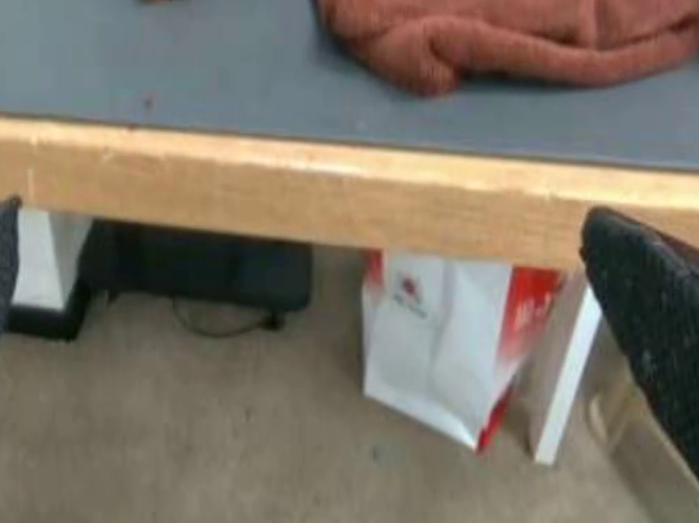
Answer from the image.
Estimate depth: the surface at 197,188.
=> Roughly 21.6 cm from the viewpoint.
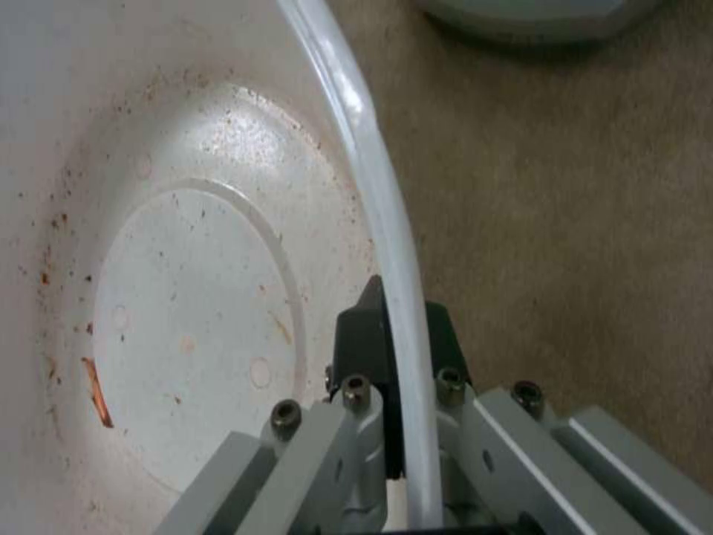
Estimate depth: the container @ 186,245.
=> Roughly 18.1 cm from the viewpoint.
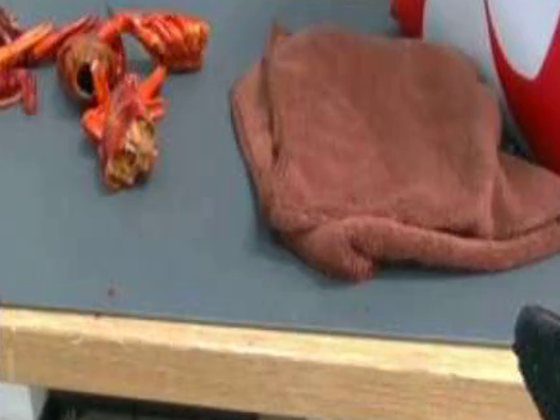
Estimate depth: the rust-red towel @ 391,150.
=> Roughly 31.6 cm from the viewpoint.
